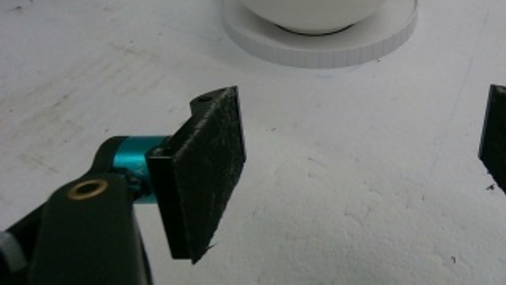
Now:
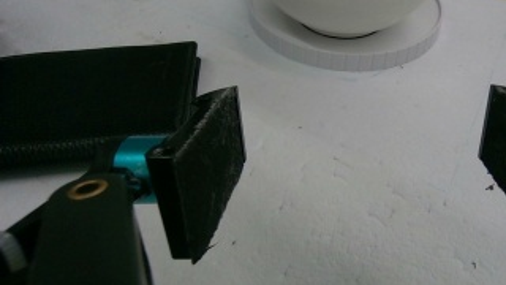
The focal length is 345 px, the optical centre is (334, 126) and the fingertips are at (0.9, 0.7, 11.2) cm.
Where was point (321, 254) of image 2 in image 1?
[295, 258]
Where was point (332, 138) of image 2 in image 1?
[307, 138]
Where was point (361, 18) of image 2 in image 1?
[332, 13]
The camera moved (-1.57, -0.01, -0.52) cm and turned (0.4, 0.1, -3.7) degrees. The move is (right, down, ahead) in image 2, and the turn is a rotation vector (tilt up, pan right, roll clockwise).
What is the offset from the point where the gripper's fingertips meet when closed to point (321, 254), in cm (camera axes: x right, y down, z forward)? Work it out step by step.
Match in image 1: (295, 258)
Lens distortion: small
Corrected for the turn = (295, 258) rotated by (-0.4, -0.1, 3.7) degrees = (286, 258)
Disparity in x = 286 - 321 = -35 px
Pixels from centre = 286 - 334 = -48 px
Depth = (focal length * move right - pixels from centre * move ahead) / disparity = (345 * (-1.57) - (-48) * (-0.52)) / (-35) = (-541.65 - 24.96) / (-35) = -566.61 / (-35) = 16.2 cm
Right of the camera = (x - centre x) * depth / focal length = (321 - 334) * 16.2 / 345 = -0.6 cm
Down from the camera = (y - centre y) * depth / focal length = (254 - 126) * 16.2 / 345 = 6.0 cm
Offset = (right, down, depth) - fingertips = (-0.6, 6.0, 16.2) - (0.9, 0.7, 11.2) = (-1.5, 5.3, 5.0) cm
Would the fingertips close on that exact spot? no
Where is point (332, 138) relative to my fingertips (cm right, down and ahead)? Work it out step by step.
Match in image 1: (307, 138)
Lens distortion: small
Corrected for the turn = (307, 138) rotated by (-0.4, -0.1, 3.7) degrees = (306, 139)
Disparity in x = 306 - 332 = -26 px
Pixels from centre = 306 - 334 = -28 px
Depth = (focal length * move right - pixels from centre * move ahead) / disparity = (345 * (-1.57) - (-28) * (-0.52)) / (-26) = (-541.65 - 14.56) / (-26) = -556.21 / (-26) = 21.4 cm
Right of the camera = (x - centre x) * depth / focal length = (332 - 334) * 21.4 / 345 = -0.1 cm
Down from the camera = (y - centre y) * depth / focal length = (138 - 126) * 21.4 / 345 = 0.7 cm
Offset = (right, down, depth) - fingertips = (-0.1, 0.7, 21.4) - (0.9, 0.7, 11.2) = (-1.0, 0.0, 10.2) cm
Would the fingertips close on that exact spot? no
